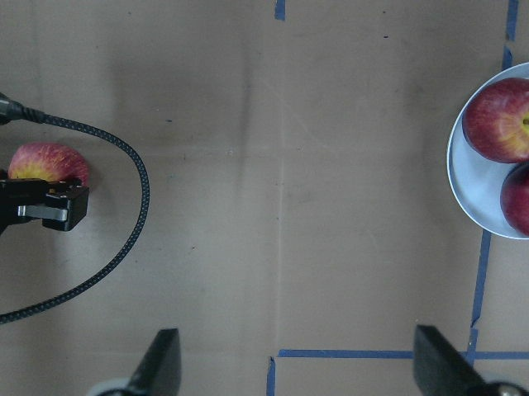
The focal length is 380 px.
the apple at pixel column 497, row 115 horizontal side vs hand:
right
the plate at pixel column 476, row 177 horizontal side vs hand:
right
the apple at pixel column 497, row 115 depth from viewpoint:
13.3 in
